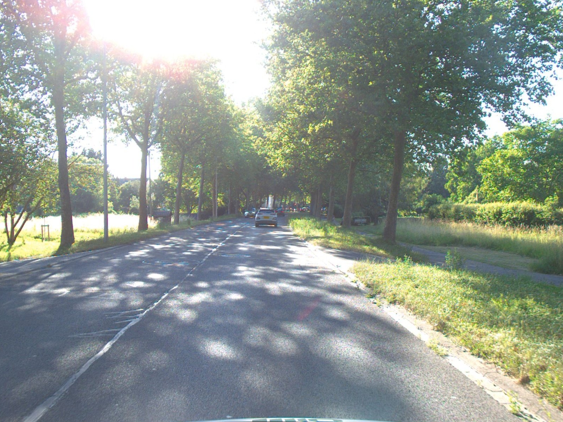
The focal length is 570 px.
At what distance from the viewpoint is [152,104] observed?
112 ft

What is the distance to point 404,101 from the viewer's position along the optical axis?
2152 cm

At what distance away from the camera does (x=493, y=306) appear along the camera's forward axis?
7894 mm

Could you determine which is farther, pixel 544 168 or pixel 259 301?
pixel 544 168

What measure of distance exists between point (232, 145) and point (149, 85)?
28.8 m

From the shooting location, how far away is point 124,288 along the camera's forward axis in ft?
34.7

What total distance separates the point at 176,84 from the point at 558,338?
1139 inches

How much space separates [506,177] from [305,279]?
44.0 meters

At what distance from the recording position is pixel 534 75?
2567 centimetres

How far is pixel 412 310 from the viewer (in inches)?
337

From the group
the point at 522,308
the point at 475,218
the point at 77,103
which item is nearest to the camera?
the point at 522,308

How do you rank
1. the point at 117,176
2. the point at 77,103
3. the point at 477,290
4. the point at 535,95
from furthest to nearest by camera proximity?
the point at 117,176 → the point at 77,103 → the point at 535,95 → the point at 477,290

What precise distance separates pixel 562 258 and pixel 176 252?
52.7ft

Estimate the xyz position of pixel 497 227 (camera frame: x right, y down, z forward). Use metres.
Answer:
(16.13, 1.18, 42.93)

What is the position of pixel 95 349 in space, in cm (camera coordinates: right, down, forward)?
(-204, 145, 620)

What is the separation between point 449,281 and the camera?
10.3 metres

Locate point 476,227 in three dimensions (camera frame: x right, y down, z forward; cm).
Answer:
(1455, 115, 4273)

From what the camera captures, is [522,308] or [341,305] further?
[341,305]

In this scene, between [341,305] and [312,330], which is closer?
[312,330]

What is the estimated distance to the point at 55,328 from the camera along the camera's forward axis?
23.6ft

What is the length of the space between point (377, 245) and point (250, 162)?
5064 centimetres

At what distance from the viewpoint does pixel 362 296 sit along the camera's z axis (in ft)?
33.4

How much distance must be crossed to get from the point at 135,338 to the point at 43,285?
549 centimetres
